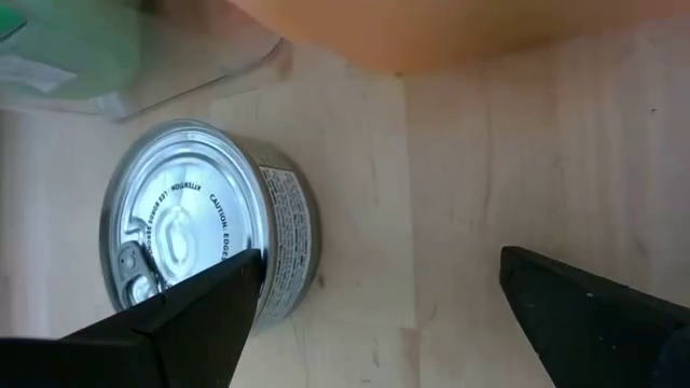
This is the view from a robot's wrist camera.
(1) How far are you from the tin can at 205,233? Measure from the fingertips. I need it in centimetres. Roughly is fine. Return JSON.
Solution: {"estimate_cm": 6}
